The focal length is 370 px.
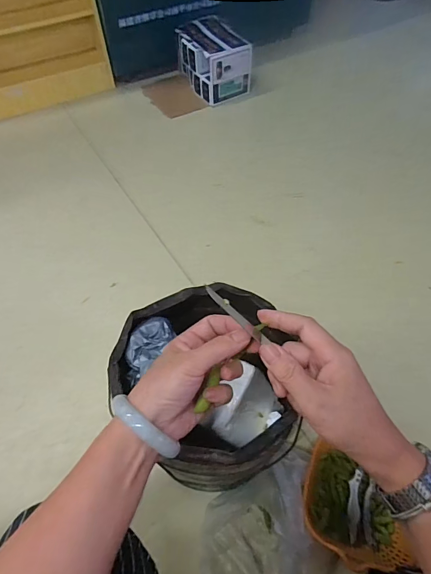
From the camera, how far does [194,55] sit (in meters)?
1.44

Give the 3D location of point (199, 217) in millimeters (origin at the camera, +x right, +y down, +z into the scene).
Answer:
(-48, -210, 1120)

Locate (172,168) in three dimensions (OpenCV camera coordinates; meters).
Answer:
(-0.149, -0.414, 1.289)

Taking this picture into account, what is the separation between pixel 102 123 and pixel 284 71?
876mm

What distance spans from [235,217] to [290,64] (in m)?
1.06

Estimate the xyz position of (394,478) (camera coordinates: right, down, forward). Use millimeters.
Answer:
(133, 142, 274)

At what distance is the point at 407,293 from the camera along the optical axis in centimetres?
100.5

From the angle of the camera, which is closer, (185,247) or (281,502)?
(281,502)

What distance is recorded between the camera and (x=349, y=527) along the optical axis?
25.50 inches

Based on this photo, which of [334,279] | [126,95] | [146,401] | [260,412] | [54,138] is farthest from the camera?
[126,95]

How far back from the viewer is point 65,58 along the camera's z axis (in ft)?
4.93

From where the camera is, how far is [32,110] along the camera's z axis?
1512mm

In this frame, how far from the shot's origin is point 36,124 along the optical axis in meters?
1.43

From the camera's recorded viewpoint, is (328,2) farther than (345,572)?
Yes

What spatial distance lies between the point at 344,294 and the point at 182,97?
1.09 metres

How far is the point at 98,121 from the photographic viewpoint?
56.05 inches

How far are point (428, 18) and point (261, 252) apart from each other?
179.3 cm

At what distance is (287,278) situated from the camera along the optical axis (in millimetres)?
1045

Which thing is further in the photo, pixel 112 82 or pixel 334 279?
pixel 112 82

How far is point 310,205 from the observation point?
1178mm

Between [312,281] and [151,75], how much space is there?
1.28 metres

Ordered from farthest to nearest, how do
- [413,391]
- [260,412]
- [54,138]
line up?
[54,138] → [413,391] → [260,412]
